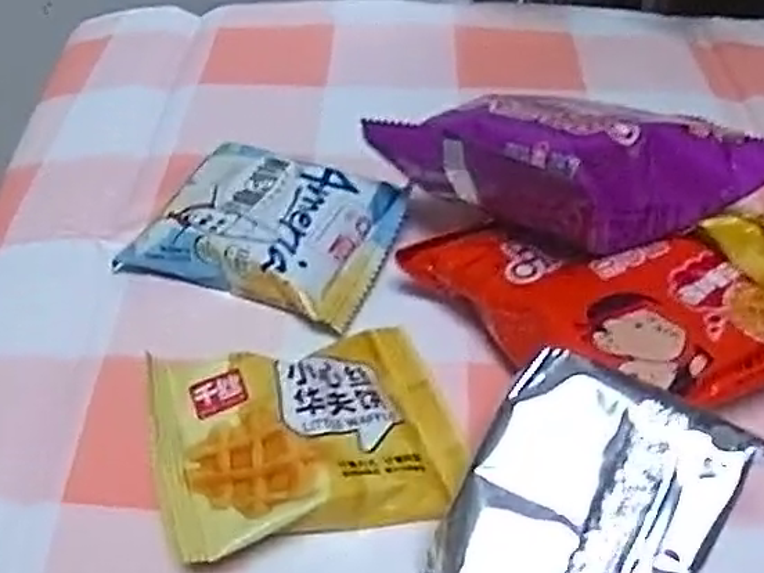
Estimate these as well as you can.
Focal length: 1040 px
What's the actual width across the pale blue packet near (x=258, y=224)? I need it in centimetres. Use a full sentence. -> The pale blue packet near (x=258, y=224) is roughly 7.2 cm across.
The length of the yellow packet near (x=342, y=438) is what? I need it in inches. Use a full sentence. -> The estimated length of the yellow packet near (x=342, y=438) is 3.3 in.
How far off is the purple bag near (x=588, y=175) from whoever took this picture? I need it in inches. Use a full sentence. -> The range from the camera to the purple bag near (x=588, y=175) is 10.2 in.
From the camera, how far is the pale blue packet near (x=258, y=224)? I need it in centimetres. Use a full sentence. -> The estimated depth of the pale blue packet near (x=258, y=224) from the camera is 32.1 cm.
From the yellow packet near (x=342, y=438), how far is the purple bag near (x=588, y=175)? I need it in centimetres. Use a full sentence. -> The straight-line distance between the yellow packet near (x=342, y=438) and the purple bag near (x=588, y=175) is 9.5 cm.
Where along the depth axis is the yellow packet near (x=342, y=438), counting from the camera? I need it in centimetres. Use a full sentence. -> Seen from the camera, the yellow packet near (x=342, y=438) lies at a depth of 26.9 cm.
